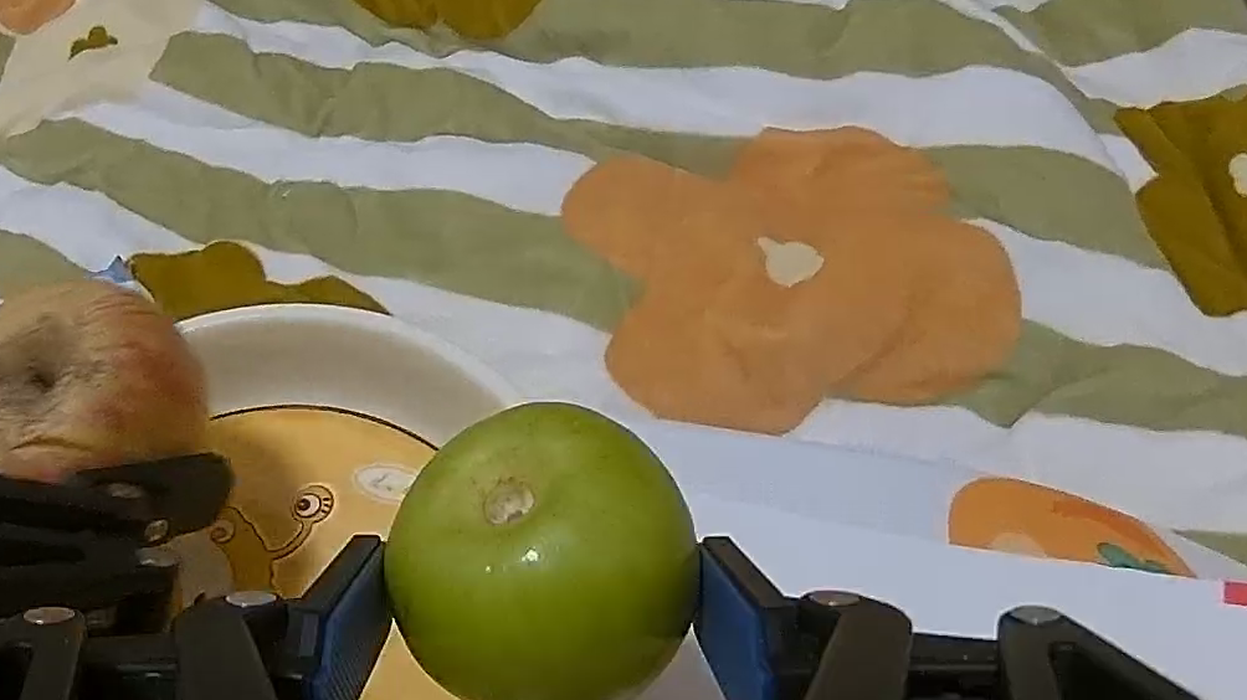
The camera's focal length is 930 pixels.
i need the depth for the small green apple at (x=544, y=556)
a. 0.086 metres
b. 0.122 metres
b.
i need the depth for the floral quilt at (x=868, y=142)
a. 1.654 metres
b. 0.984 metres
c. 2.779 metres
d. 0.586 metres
d.
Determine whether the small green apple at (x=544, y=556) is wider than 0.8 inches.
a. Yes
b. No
a.
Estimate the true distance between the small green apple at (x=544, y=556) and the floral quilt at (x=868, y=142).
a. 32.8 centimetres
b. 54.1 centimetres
b.
